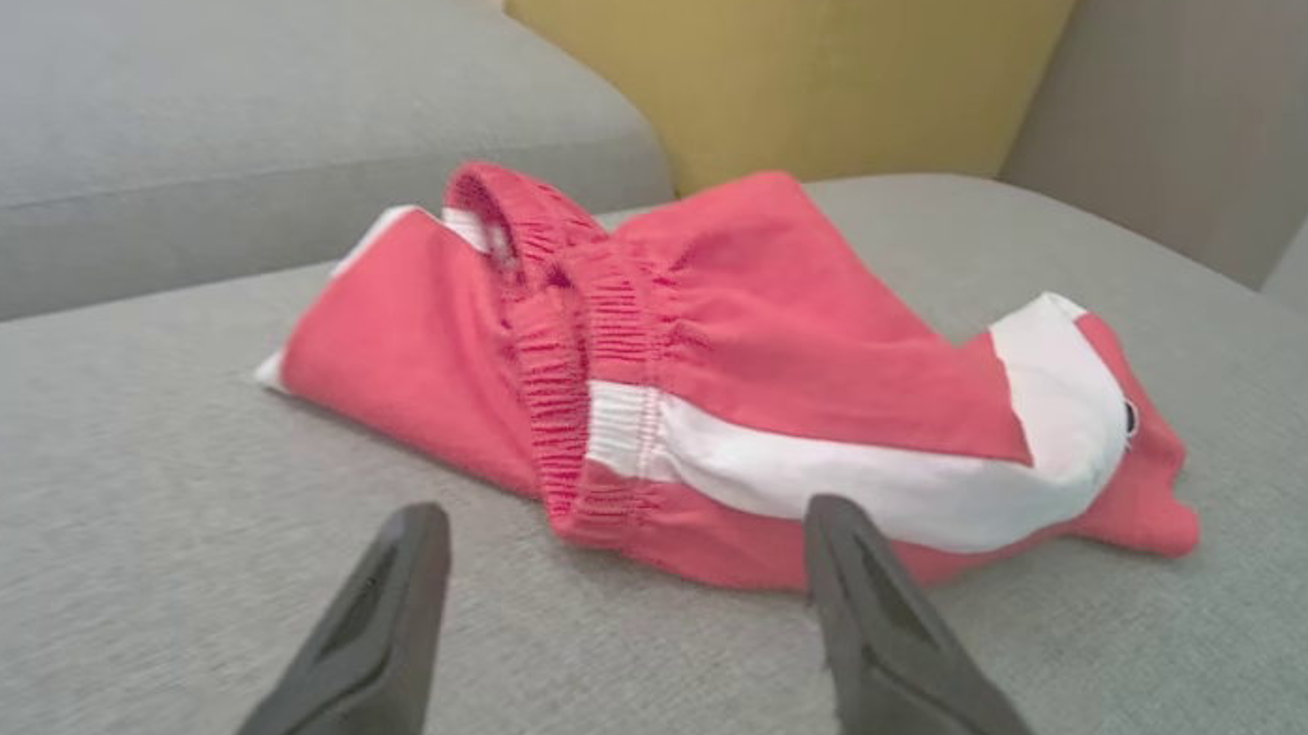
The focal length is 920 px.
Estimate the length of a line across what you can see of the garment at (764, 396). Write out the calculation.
Actual span ≈ 23.1 cm
Edges: (375, 224), (1075, 534)
Span in the image = √((1075 - 375)² + (534 - 224)²) = 766 px
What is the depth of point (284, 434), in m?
0.255
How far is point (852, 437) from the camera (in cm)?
20.7
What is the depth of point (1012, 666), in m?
0.230
